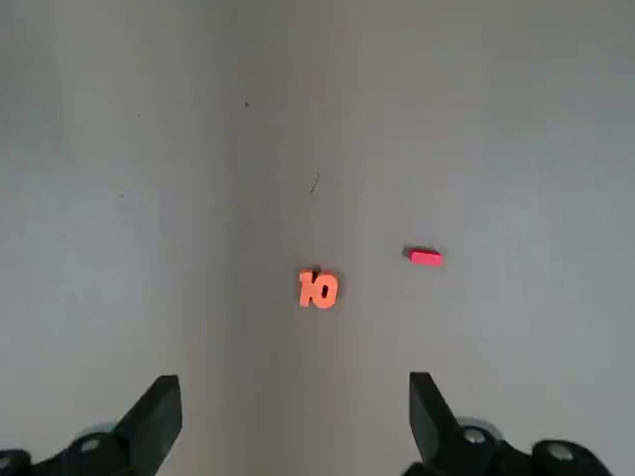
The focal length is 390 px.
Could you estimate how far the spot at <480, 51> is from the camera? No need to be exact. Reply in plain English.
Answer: The camera sees the spot at <480, 51> at a depth of 0.36 m.
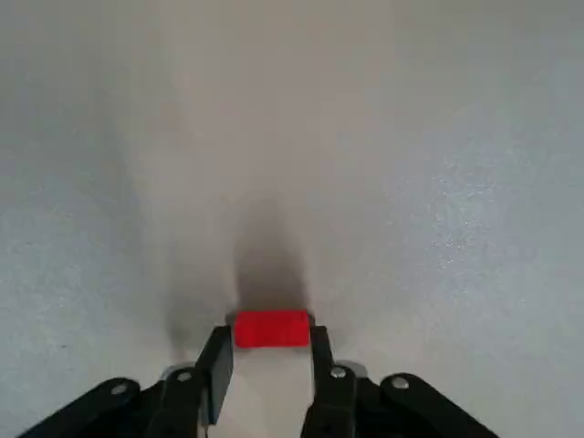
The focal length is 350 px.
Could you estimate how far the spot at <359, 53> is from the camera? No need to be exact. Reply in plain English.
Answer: The camera sees the spot at <359, 53> at a depth of 0.14 m.
